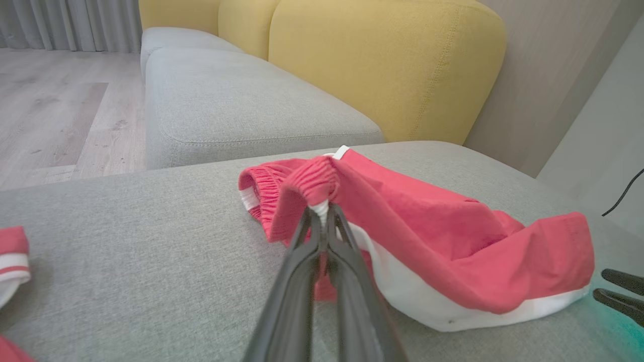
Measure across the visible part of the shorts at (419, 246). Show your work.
Real size: about 31.6 cm
Edge pixels: (241, 195), (584, 293)
Size in the image = sqrt((584 - 241)^2 + (293 - 195)^2) = 357 px
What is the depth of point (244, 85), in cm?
65.9
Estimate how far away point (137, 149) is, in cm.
97.6
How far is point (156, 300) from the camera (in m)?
0.144
